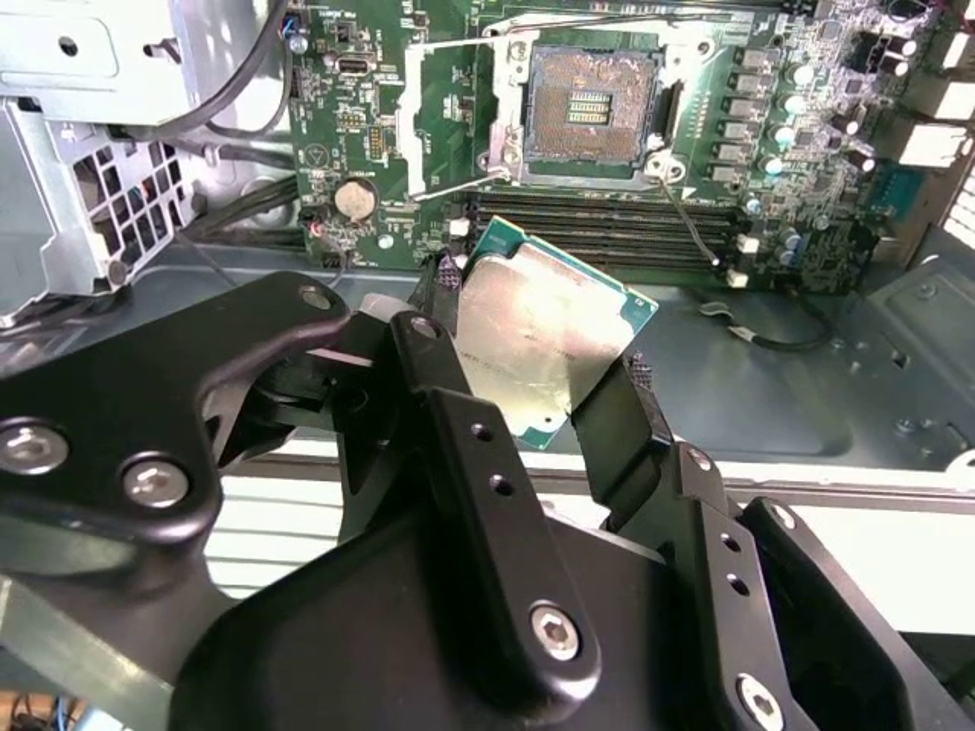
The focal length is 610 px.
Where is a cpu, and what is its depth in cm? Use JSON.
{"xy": [558, 328], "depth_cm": 14.9}
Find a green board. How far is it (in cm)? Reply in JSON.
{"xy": [762, 154], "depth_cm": 29.3}
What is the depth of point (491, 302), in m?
0.146
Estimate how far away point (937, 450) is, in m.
0.225
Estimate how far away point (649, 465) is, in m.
0.126
